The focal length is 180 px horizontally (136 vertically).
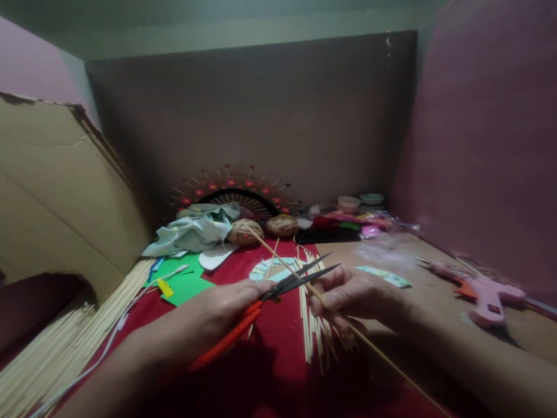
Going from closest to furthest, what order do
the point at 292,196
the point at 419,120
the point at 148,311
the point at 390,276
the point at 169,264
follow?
the point at 148,311 < the point at 390,276 < the point at 169,264 < the point at 419,120 < the point at 292,196

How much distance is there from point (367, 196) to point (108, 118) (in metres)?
0.750

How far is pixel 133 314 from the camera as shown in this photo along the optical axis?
0.918 feet

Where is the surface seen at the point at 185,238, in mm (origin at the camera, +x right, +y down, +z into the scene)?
(-235, 99, 447)

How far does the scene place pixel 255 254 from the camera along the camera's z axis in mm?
435

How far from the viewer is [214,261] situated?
1.309 feet

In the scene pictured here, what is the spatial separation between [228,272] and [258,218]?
0.766ft

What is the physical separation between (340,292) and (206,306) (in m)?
0.135

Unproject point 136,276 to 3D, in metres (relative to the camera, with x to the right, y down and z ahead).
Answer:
(-0.295, 0.186, 0.360)

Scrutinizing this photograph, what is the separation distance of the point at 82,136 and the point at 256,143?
400mm

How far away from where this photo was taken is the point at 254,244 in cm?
47.2

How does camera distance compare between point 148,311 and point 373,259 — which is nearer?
point 148,311

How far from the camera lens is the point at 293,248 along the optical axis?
45.0 cm

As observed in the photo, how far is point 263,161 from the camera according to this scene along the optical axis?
22.18 inches

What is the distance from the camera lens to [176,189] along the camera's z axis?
1.791ft

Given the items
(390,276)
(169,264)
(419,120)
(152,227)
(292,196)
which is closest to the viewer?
(390,276)

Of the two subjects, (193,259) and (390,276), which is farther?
(193,259)

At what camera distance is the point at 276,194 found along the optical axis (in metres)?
0.594

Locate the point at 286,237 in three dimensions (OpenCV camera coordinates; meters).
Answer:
(0.020, 0.097, 0.485)

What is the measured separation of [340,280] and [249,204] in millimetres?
438

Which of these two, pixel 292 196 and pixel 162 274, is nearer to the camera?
pixel 162 274

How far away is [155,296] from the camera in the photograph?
31.1cm

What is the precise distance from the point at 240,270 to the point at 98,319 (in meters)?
0.241
